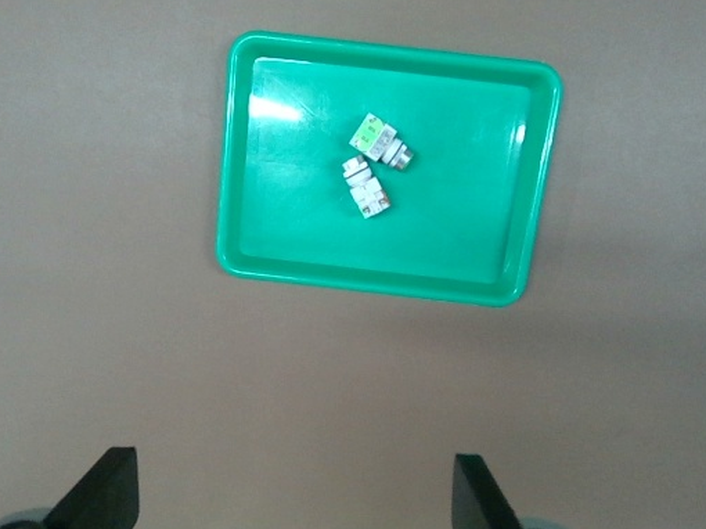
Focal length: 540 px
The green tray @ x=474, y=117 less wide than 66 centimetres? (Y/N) Y
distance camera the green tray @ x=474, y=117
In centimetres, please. Estimated at 56.3 centimetres.
